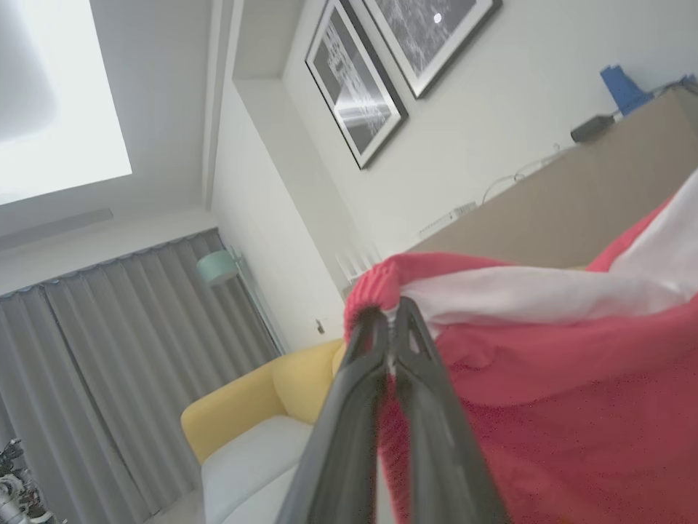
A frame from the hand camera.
the depth at the point at (100, 35), in centimetres? Number only.
180

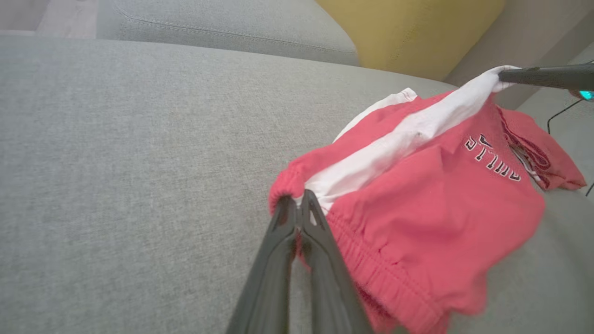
the depth at the point at (103, 128), in centimetres? Number only.
15

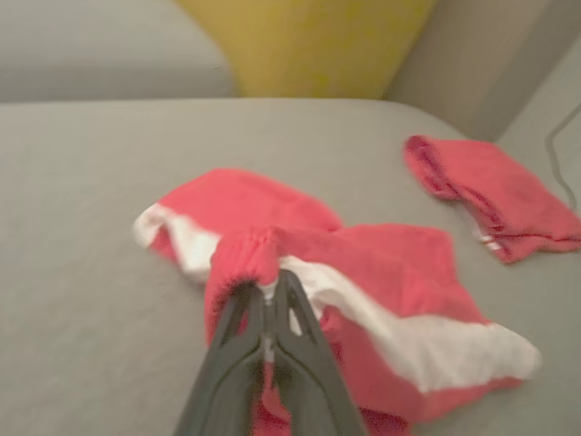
the depth at the point at (561, 375), in centimetres? Number only.
35

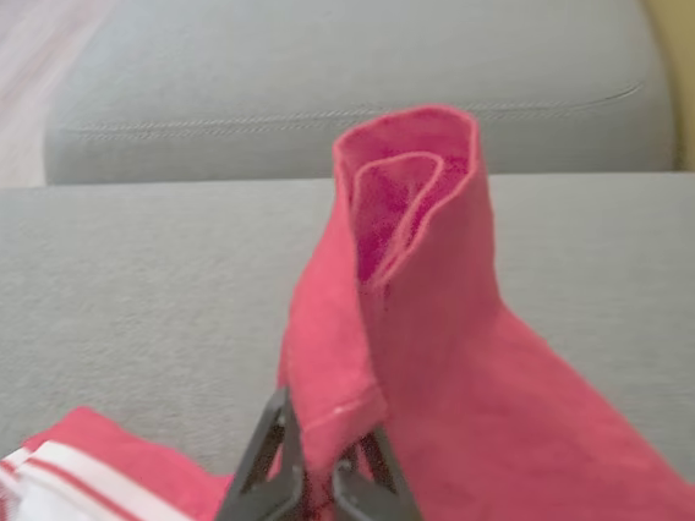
the depth at the point at (494, 141), in centimetres? Number only.
51

